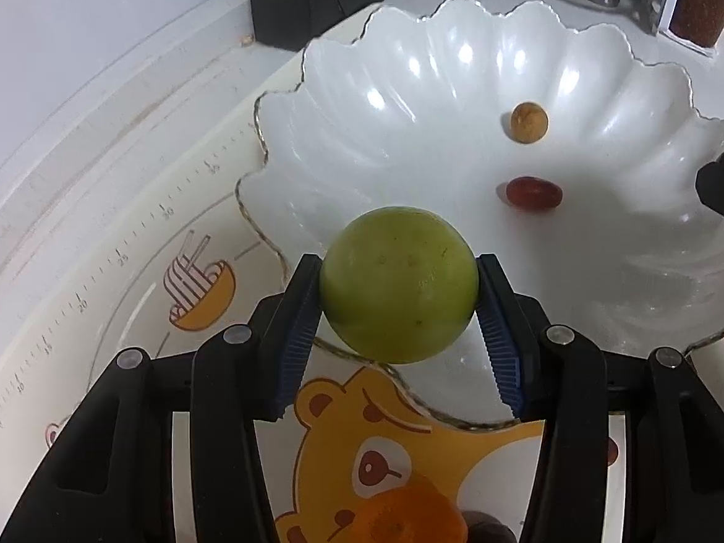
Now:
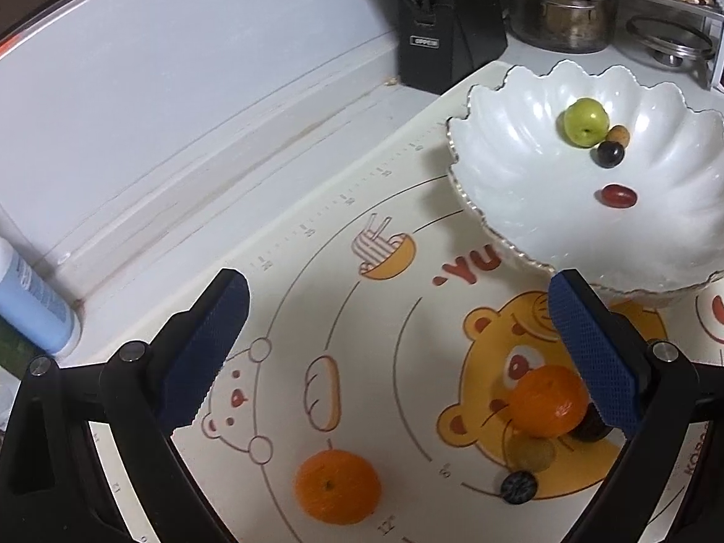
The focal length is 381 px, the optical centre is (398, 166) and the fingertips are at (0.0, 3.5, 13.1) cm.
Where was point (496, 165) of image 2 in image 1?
[347, 152]
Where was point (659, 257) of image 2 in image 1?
[600, 291]
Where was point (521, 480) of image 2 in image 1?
out of view
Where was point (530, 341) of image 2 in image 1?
[390, 432]
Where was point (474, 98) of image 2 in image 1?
[313, 57]
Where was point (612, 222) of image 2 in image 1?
[524, 234]
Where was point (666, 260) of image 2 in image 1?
[613, 298]
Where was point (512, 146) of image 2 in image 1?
[373, 121]
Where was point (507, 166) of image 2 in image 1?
[364, 151]
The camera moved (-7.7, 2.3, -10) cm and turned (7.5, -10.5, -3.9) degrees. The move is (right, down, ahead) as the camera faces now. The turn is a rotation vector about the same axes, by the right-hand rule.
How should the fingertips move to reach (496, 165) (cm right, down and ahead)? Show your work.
In image 1: (347, 152)
Lens distortion: small
Corrected for the turn = (347, 152) rotated by (-7.5, 10.5, 3.9) degrees = (416, 201)
Disparity in x = 416 - 496 = -80 px
Pixels from centre = 416 - 398 = 18 px
Depth = (focal length * move right - pixels from centre * move ahead) / disparity = (381 * (-7.7) - 18 * (-10)) / (-80) = (-2933.7 - (-180)) / (-80) = -2753.7 / (-80) = 34.4 cm
Right of the camera: about 9.1 cm
Down from the camera: about -0.1 cm
From the fingertips = (right, down, depth) - fingertips = (9.1, -0.1, 34.4) - (0.0, 3.5, 13.1) = (9.1, -3.6, 21.3) cm
Between the fingers? no
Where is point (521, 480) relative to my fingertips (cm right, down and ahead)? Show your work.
In image 1: out of view, so can't triangulate
Estimated depth: about 14.8 cm
Right of the camera: about 6.8 cm
Down from the camera: about 17.3 cm
From the fingertips = (right, down, depth) - fingertips = (6.8, 17.3, 14.8) - (0.0, 3.5, 13.1) = (6.8, 13.8, 1.7) cm
Between the fingers? no
